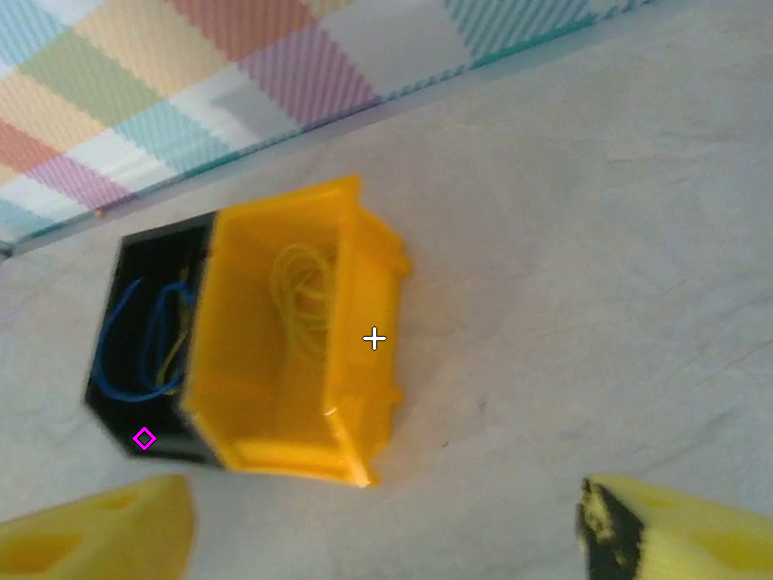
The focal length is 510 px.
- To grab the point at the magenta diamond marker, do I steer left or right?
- left
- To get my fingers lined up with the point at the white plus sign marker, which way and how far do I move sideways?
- left 0.005 m
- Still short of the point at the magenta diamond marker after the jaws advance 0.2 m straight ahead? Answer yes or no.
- yes
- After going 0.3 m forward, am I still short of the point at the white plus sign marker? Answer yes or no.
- no
